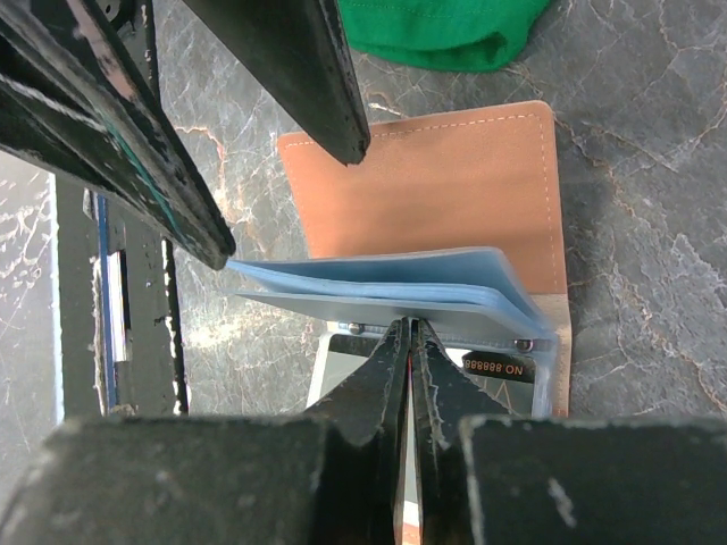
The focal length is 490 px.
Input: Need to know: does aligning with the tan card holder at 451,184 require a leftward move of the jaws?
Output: no
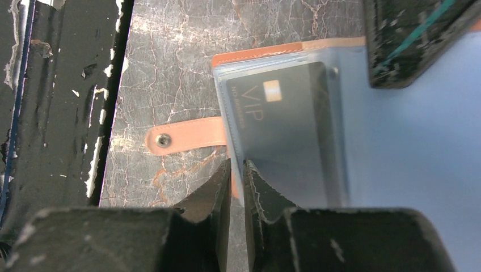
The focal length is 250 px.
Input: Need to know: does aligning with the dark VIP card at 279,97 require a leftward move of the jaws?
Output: no
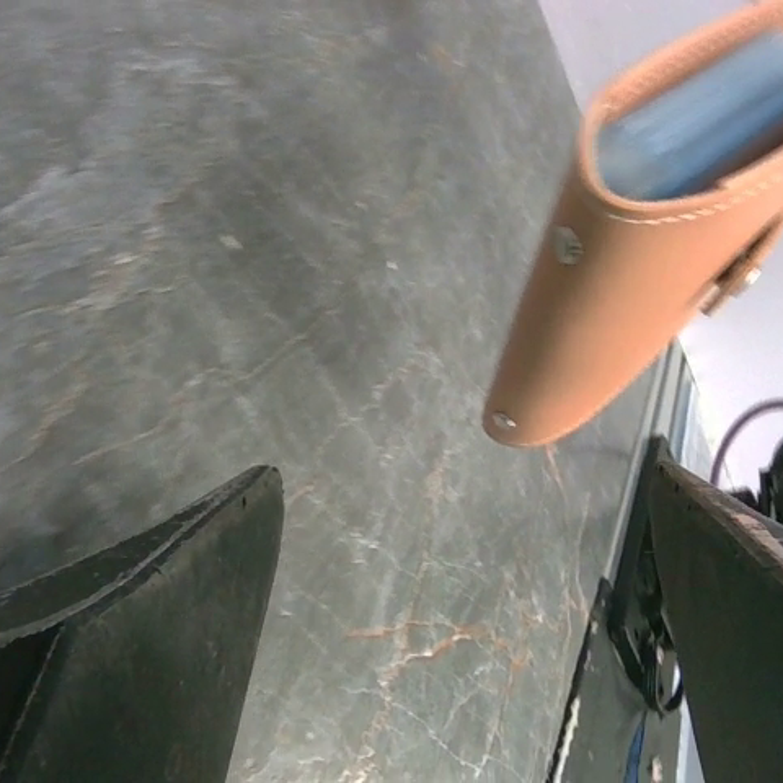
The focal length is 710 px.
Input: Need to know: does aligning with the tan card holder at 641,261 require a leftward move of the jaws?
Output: no
